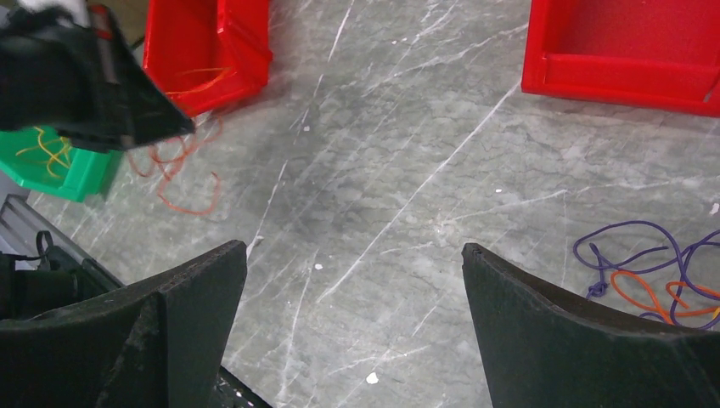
1. Report fingertip-to-small knot near (596, 291) range. Tell me briefly.
Something like 19.2 centimeters.
2. Left/right offset of the red bin near (208, 55) with respect to the end effector? Tell me briefly.
Roughly 20.1 centimeters left.
3. Tell me whether the jaws would still fall short of the red bin near (208, 55) once pushed 20 centimeters along their axis.
Yes
